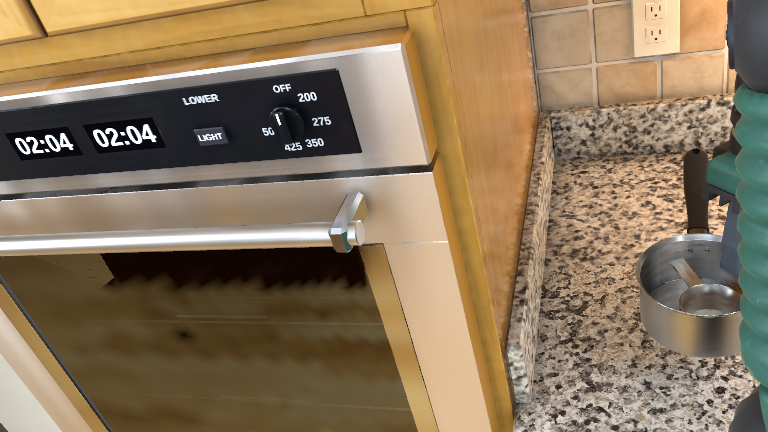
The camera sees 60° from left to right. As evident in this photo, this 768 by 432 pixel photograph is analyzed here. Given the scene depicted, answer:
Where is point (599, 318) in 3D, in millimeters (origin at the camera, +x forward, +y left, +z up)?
(924, -296, -141)

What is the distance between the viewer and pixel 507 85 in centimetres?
90.9

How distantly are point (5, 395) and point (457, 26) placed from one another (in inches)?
40.24

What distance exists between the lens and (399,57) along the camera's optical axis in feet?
1.80

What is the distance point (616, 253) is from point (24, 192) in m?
0.81

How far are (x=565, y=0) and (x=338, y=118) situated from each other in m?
0.67

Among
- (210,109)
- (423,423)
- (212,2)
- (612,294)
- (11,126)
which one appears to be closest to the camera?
(212,2)

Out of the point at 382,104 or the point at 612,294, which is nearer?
the point at 382,104

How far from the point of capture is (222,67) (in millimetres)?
600

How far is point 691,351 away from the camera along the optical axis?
2.429 feet

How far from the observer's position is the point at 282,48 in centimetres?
60.3

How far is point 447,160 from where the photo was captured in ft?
2.10

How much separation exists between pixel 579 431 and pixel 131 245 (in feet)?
1.79

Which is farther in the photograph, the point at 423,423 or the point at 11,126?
the point at 423,423

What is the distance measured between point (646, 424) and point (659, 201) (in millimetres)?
444

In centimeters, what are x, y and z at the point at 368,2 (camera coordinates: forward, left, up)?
(56.4, 1.3, 17.9)

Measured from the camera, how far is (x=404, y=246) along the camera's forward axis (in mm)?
670

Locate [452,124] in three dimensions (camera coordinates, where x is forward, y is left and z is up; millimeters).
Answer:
(614, -63, 84)

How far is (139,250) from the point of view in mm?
680

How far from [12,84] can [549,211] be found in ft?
2.67

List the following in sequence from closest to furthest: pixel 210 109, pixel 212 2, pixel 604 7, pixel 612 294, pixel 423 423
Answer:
pixel 212 2, pixel 210 109, pixel 423 423, pixel 612 294, pixel 604 7

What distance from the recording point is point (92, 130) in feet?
2.22

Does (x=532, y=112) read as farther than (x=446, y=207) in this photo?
Yes
